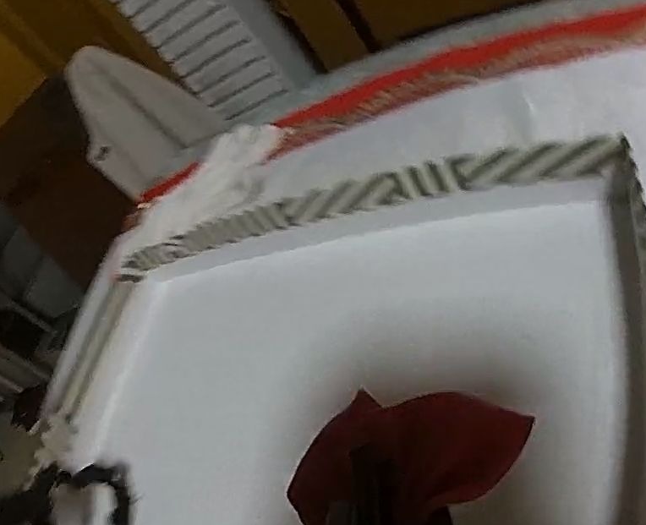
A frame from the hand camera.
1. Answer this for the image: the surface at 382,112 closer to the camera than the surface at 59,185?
yep
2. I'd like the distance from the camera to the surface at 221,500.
21.3 centimetres
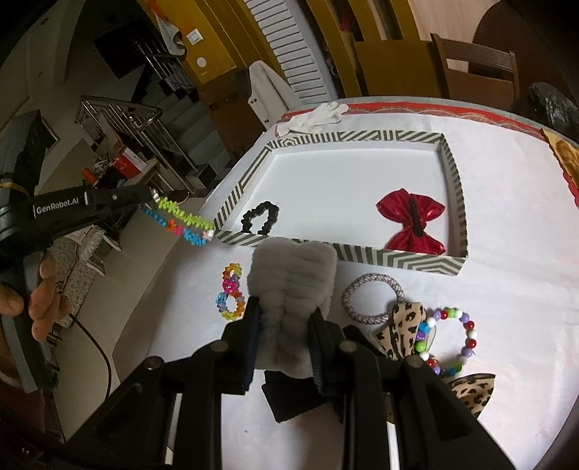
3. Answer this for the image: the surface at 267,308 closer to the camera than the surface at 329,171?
yep
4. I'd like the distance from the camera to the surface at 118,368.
28.7 centimetres
